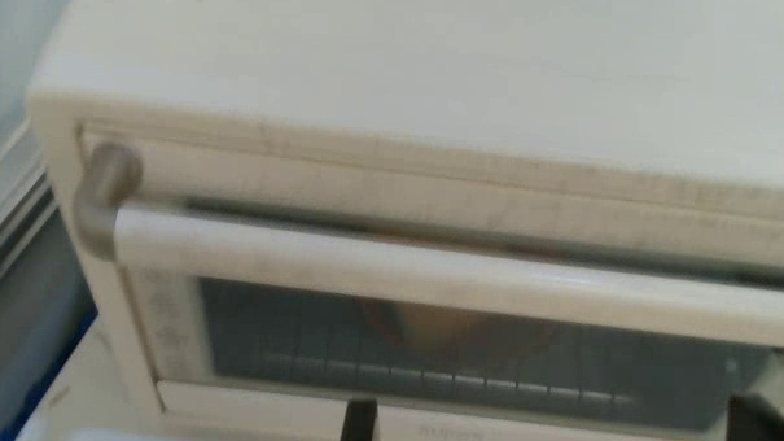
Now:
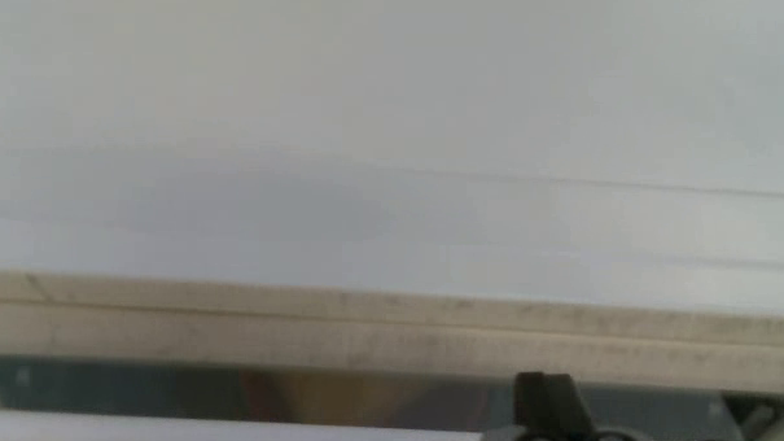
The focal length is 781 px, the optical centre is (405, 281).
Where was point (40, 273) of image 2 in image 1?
[267, 124]
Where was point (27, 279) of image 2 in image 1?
[256, 129]
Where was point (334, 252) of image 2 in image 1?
[489, 128]
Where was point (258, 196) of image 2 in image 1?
[426, 84]
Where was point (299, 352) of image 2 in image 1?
[450, 212]
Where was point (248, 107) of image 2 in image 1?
[412, 19]
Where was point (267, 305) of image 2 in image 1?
[434, 165]
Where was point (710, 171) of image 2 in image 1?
out of view
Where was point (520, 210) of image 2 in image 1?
[636, 109]
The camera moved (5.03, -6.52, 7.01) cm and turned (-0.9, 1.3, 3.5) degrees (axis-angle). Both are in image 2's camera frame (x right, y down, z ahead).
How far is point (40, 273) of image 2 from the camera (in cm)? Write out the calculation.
In image 1: (267, 124)
Lens distortion: small
Without the rotation = (267, 124) rotated by (0.9, -1.3, -3.5) degrees = (238, 120)
Shift in x = 238 - 40 = 198 px
Pixels from centre = 238 - 405 = -167 px
Depth = (focal length * move right - pixels from centre * move ahead) / shift = (781 * 5.03 - (-167) * 7.01) / 198 = (3928.43 - (-1170.67)) / 198 = 5099.1 / 198 = 25.8 cm
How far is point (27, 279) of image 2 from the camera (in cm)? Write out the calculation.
In image 1: (256, 129)
Lens distortion: small
Without the rotation = (256, 129) rotated by (0.9, -1.3, -3.5) degrees = (228, 125)
Shift in x = 228 - 27 = 201 px
Pixels from centre = 228 - 405 = -177 px
Depth = (focal length * move right - pixels from centre * move ahead) / shift = (781 * 5.03 - (-177) * 7.01) / 201 = (3928.43 - (-1240.77)) / 201 = 5169.2 / 201 = 25.7 cm
